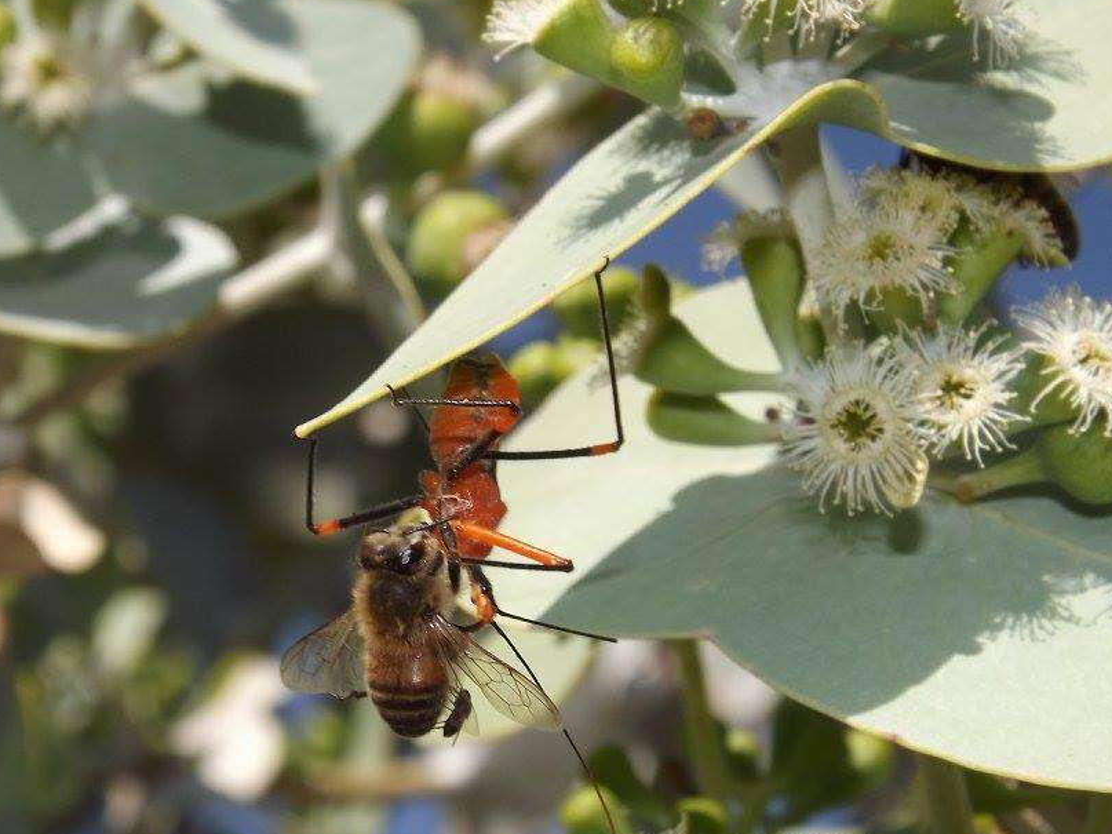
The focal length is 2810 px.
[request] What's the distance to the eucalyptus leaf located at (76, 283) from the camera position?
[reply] 20.3 cm
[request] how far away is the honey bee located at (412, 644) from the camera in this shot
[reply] 17.7 cm
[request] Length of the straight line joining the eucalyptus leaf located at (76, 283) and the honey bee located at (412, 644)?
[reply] 4.4 cm
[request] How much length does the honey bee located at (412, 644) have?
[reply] 1.6 cm
